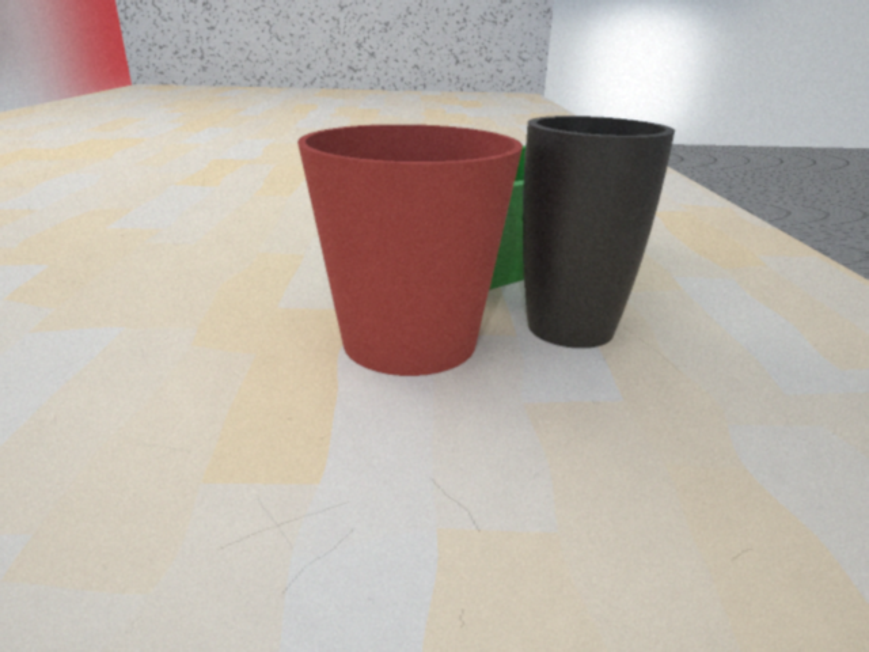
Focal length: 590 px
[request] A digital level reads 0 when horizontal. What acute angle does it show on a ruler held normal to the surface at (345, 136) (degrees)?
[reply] 9 degrees
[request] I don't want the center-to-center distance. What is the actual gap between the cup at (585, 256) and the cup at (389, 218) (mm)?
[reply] 7 millimetres
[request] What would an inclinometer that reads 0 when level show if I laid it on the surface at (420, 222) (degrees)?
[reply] 82 degrees
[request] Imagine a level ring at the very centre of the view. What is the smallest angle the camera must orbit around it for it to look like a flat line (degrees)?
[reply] 27 degrees
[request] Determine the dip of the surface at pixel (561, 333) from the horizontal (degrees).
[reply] 79 degrees
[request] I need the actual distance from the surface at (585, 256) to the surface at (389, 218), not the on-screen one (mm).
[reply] 88 millimetres
